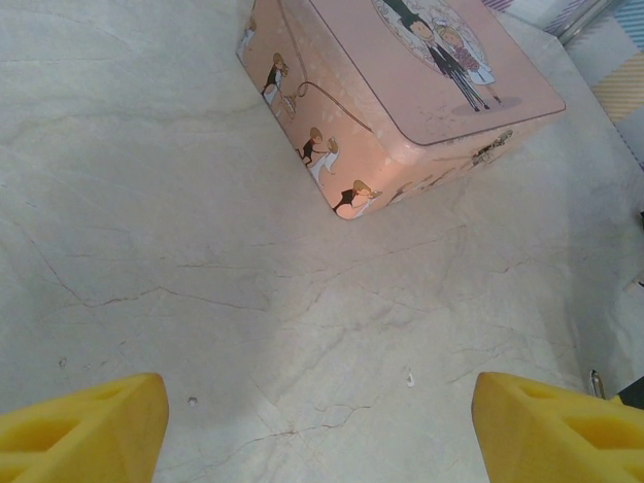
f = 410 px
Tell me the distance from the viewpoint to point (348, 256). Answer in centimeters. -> Approximately 28.4 centimetres.
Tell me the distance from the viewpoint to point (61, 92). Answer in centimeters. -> Approximately 23.9 centimetres.
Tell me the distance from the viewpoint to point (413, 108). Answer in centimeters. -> Approximately 24.9 centimetres.
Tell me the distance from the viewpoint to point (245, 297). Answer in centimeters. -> Approximately 23.4 centimetres.
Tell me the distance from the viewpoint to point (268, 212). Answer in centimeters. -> Approximately 26.9 centimetres.
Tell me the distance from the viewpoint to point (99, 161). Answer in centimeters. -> Approximately 23.1 centimetres.
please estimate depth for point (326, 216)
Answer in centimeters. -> Approximately 29.1 centimetres.
